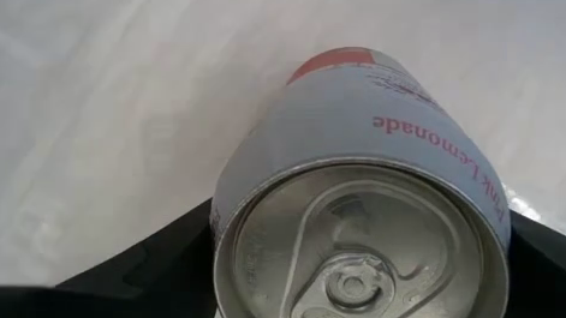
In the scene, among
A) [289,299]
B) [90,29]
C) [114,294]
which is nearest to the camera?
[114,294]

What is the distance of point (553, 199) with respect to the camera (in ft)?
0.786

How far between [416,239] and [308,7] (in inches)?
6.00

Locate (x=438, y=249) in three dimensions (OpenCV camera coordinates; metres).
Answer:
(0.030, 0.017, 0.075)

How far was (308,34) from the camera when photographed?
0.649 ft

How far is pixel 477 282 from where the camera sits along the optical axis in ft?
0.254

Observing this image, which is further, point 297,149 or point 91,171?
point 91,171

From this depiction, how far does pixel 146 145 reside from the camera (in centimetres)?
19.6

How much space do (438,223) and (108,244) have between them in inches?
7.05

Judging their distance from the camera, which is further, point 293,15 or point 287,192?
point 293,15

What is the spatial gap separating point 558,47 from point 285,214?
9.04 inches

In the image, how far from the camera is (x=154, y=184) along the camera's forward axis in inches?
7.90

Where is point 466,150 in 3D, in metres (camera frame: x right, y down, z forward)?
(0.036, -0.002, 0.074)

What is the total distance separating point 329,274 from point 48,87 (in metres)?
0.172

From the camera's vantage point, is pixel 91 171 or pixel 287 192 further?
pixel 91 171

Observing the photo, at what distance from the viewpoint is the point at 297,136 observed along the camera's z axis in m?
0.074

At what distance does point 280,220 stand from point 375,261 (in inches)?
0.78

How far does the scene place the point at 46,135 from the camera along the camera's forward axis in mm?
188

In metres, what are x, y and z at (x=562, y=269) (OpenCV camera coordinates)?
(0.046, 0.018, 0.063)

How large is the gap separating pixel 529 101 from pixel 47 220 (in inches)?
10.72

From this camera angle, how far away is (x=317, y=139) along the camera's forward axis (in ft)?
0.229

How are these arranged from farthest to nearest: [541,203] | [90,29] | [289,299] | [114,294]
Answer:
[541,203] → [90,29] → [289,299] → [114,294]

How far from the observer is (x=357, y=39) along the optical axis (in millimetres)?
202
